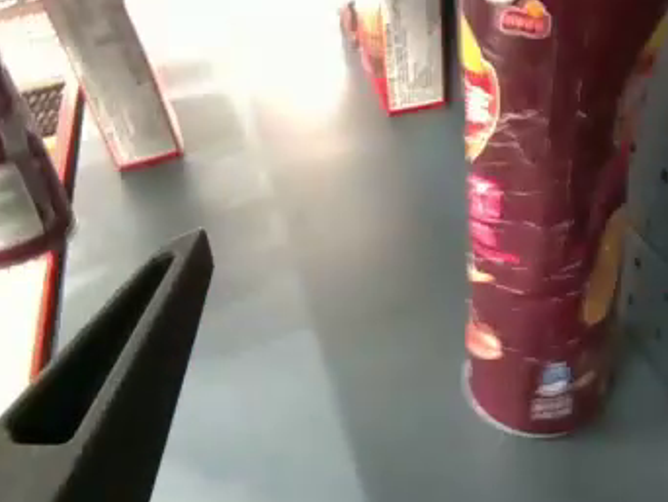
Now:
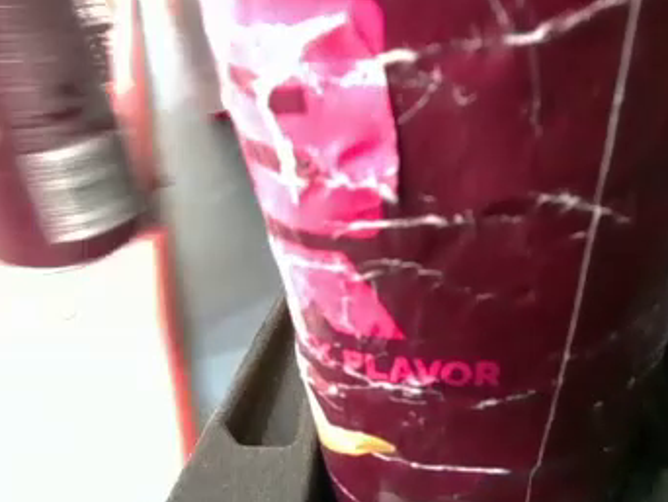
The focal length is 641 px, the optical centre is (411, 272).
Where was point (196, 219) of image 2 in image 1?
[94, 251]
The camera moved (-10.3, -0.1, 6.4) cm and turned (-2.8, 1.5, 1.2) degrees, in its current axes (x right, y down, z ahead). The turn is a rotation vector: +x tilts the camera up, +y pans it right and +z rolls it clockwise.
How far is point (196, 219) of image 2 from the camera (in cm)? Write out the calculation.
Match in image 1: (94, 251)
Lens distortion: small
Without the rotation = (94, 251) rotated by (2.8, -1.5, -1.2) degrees = (71, 226)
Shift in x = 71 − 196 = -125 px
Pixels from centre = 71 − 411 = -340 px
Depth = (focal length × move right − pixels from centre × move ahead) / shift = (641 × (-10.3) − (-340) × 6.4) / (-125) = (-6602.3 − (-2176)) / (-125) = -4426.3 / (-125) = 35.4 cm
